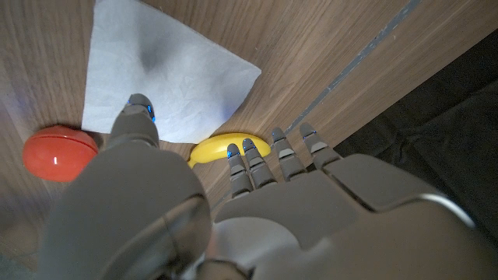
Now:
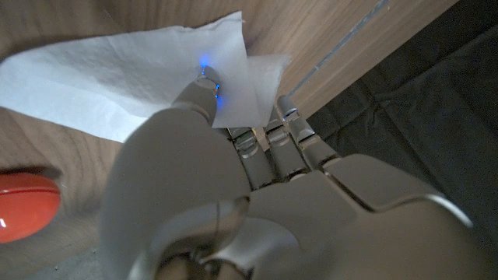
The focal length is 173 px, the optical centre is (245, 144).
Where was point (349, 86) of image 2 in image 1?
[372, 121]
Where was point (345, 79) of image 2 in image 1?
[364, 110]
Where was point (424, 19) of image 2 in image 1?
[444, 55]
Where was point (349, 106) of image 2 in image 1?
[373, 141]
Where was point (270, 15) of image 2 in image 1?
[277, 28]
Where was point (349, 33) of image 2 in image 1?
[357, 57]
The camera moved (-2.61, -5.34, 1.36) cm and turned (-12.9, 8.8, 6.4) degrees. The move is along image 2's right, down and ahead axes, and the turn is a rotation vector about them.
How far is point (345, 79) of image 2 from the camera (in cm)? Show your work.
In image 1: (364, 110)
Lens distortion: small, but non-square pixels can throw off triangulation
Depth ≈ 38.1 cm
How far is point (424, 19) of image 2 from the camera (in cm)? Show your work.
In image 1: (444, 55)
Lens distortion: small, but non-square pixels can throw off triangulation
Depth ≈ 30.4 cm
